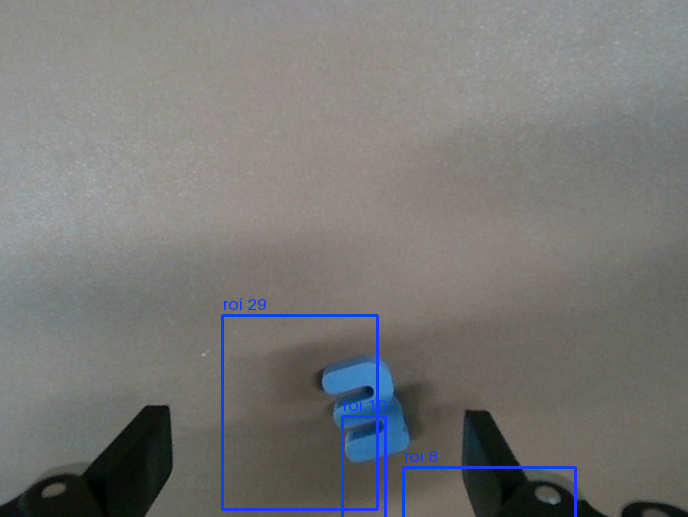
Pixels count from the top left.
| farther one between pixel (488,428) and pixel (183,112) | Pixel (183,112). |
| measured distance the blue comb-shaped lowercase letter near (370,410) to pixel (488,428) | 0.054 meters. |
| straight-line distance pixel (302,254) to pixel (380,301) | 0.033 meters. |
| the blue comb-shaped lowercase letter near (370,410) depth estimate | 0.181 meters. |
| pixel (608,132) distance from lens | 0.165 meters. |
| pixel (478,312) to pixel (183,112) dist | 0.125 meters. |
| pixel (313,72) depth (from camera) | 0.166 meters. |
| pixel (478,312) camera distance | 0.179 meters. |
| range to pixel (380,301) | 0.180 meters. |
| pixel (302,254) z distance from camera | 0.178 meters. |
